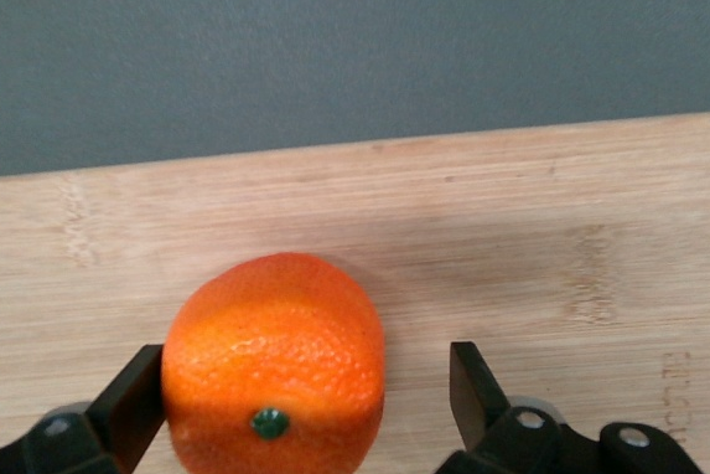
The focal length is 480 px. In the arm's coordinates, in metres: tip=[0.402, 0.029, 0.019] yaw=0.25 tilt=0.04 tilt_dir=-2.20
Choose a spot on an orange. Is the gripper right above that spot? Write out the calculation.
Orange: pixel (278, 366)
Going straight down, the gripper lands at: (311, 374)
Offset right in the picture ≈ -0.004 m
Offset up in the picture ≈ 0.025 m
Picture right, in the arm's axes = (cos(yaw), sin(yaw)) = (cos(0.25), sin(0.25)) = (0.969, 0.247)
Picture up, in the arm's axes = (-sin(yaw), cos(yaw)) = (-0.247, 0.969)
Move = offset right × picture right + offset up × picture up = -0.004 × (0.969, 0.247) + 0.025 × (-0.247, 0.969) = (-0.010, 0.023) m
Target = tip + move = (0.402, 0.029) + (-0.010, 0.023) = (0.392, 0.052) m
Length of the move = √((-0.010)² + 0.023²) = 0.025 m
Lined up (within 0.02 m)? 0.025 ≥ 0.02, so no
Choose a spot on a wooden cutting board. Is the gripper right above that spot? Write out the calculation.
Wooden cutting board: pixel (499, 226)
Going straight down, the gripper lands at: (311, 374)
Offset right in the picture ≈ 0.066 m
Offset up in the picture ≈ 0.048 m
Picture right, in the arm's axes = (cos(yaw), sin(yaw)) = (cos(0.25), sin(0.25)) = (0.969, 0.247)
Picture up, in the arm's axes = (-sin(yaw), cos(yaw)) = (-0.247, 0.969)
Move = offset right × picture right + offset up × picture up = 0.066 × (0.969, 0.247) + 0.048 × (-0.247, 0.969) = (0.052, 0.063) m
Target = tip + move = (0.402, 0.029) + (0.052, 0.063) = (0.454, 0.092) m
Length of the move = √(0.052² + 0.063²) = 0.082 m
Lined up (within 0.02 m)? 0.082 ≥ 0.02, so no
